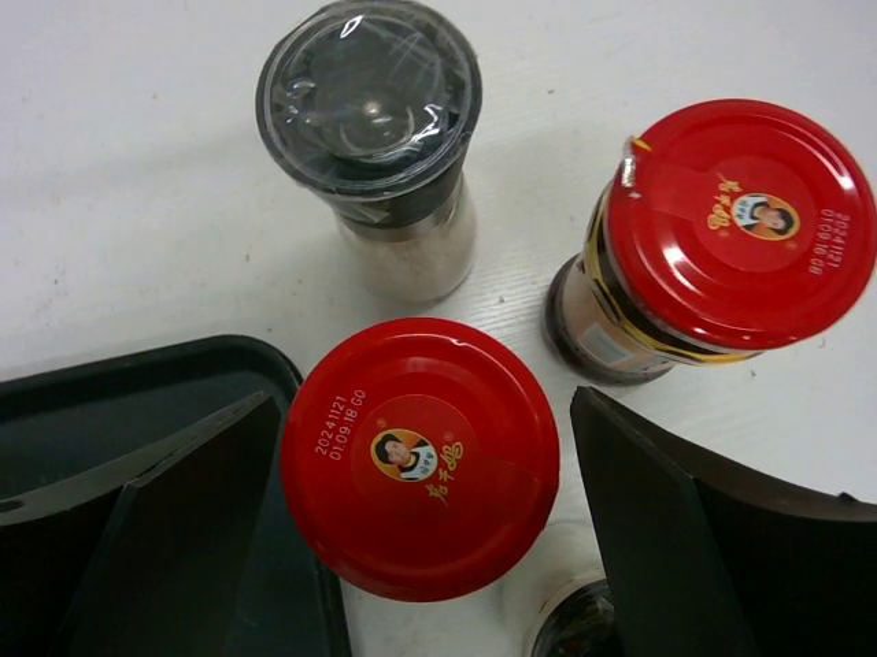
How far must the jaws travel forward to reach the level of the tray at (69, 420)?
About 2.3 in, forward only.
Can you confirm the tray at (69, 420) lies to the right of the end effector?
no
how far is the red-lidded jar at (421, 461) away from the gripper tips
1.0 in, roughly.
